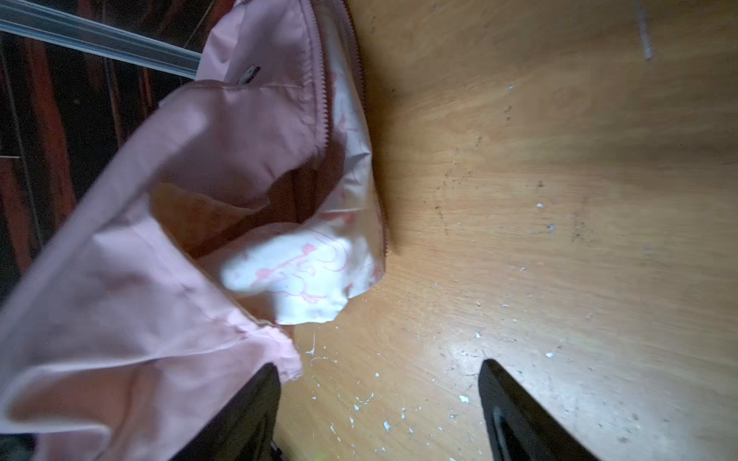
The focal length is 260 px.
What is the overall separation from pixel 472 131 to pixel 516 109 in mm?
29

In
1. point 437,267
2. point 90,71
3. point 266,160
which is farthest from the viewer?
point 90,71

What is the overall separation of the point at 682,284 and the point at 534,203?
0.241 ft

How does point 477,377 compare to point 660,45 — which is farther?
point 477,377

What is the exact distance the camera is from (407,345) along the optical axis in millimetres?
249

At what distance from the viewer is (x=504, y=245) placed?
0.582 ft

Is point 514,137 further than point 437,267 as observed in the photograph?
No

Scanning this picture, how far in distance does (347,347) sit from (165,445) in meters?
0.273

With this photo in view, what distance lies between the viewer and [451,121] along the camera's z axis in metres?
0.193

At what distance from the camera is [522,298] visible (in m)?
0.174

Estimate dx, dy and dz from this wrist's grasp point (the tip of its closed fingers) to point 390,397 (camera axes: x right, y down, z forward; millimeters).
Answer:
(16, 118, 180)

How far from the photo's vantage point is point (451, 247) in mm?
206

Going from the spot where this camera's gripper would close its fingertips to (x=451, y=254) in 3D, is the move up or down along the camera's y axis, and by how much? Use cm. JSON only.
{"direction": "up", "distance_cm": 3.1}

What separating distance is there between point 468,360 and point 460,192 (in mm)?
125

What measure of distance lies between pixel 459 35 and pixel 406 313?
0.216 metres

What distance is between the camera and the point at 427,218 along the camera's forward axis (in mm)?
217

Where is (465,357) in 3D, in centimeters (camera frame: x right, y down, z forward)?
(7.2, 9.8, 20.8)

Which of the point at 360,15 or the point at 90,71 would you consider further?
the point at 90,71

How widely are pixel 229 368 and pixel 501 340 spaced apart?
8.92 inches

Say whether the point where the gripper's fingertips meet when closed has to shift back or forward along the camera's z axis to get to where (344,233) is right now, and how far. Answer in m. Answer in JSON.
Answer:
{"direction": "forward", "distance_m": 0.077}

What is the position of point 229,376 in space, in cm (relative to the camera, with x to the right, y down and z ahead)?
(-13.0, 12.4, 22.8)

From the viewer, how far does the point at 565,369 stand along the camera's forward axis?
0.161 metres

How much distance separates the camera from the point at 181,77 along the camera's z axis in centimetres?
55.4

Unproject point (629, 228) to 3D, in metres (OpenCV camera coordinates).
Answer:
(0.133, 0.000, 0.134)

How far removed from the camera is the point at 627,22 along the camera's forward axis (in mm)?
126

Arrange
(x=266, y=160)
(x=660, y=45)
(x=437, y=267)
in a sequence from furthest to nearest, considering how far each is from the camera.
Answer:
(x=437, y=267), (x=266, y=160), (x=660, y=45)

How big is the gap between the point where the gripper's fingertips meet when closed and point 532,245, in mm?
131
